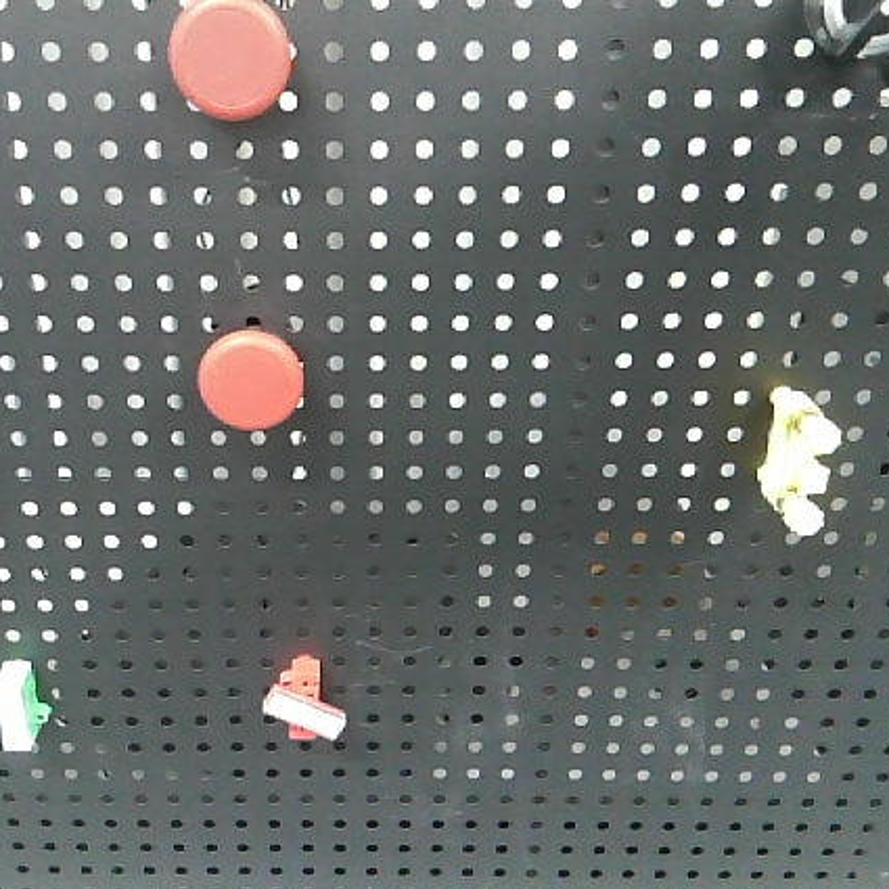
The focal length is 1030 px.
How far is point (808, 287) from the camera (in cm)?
38.7
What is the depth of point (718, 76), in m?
0.35
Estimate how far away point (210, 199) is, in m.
0.37
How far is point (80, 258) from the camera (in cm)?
37.9
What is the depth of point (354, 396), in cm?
40.4
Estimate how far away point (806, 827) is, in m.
0.50
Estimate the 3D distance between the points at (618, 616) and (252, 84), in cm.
26.3
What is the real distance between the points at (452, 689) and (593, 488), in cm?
11.4
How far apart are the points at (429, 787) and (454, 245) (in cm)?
25.6
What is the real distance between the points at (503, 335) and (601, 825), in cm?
25.5
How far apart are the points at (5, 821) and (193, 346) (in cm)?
26.6
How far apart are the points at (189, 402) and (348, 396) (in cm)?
6.3
